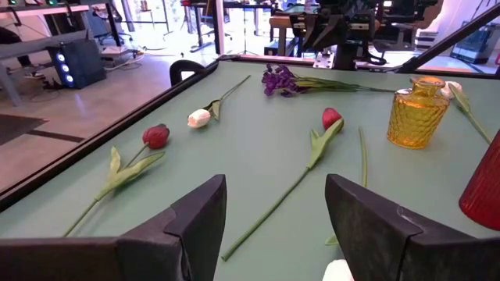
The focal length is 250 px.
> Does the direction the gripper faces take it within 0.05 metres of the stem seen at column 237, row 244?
Nope
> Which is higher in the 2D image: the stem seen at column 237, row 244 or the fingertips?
The fingertips are higher in the 2D image.
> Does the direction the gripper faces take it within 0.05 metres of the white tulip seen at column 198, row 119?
Nope
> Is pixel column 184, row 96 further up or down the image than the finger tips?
Pixel column 184, row 96 is further up in the image.
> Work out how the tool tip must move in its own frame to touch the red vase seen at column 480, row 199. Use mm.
You'd move 232 millimetres right, 92 millimetres down and 135 millimetres forward.
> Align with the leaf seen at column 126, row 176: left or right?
Left, that's it.
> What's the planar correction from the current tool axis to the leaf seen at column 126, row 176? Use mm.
The alignment correction needed for the leaf seen at column 126, row 176 in the gripper's own frame is 172 millimetres left and 94 millimetres down.
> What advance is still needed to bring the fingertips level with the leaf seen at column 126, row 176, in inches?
7.5 inches ahead.
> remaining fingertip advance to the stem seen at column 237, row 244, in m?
0.103 metres more.
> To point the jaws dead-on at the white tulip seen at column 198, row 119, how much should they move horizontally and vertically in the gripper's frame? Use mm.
You'd move 102 millimetres left and 54 millimetres down.
